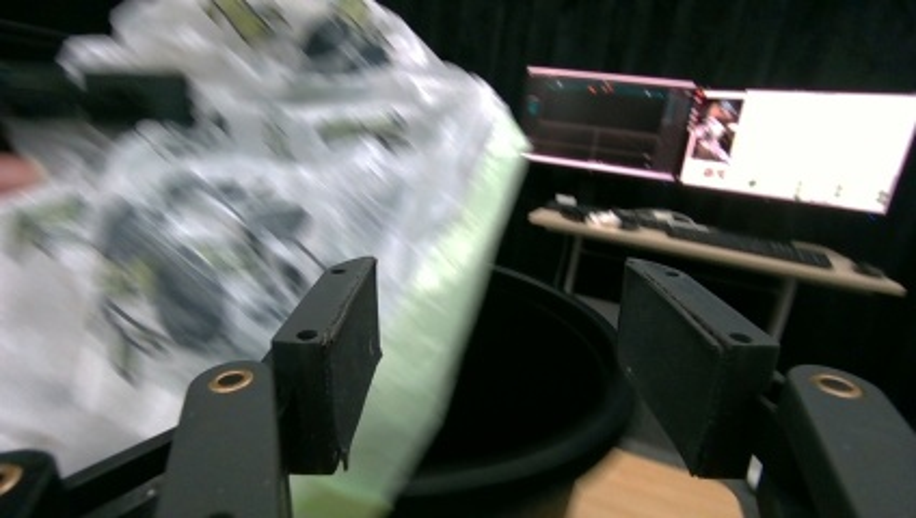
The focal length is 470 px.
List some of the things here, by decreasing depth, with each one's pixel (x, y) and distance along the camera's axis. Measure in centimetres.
1. computer monitor: [612, 124], 173.6 cm
2. black keyboard: [729, 240], 146.6 cm
3. computer monitor: [809, 147], 145.8 cm
4. wooden desk: [843, 275], 124.4 cm

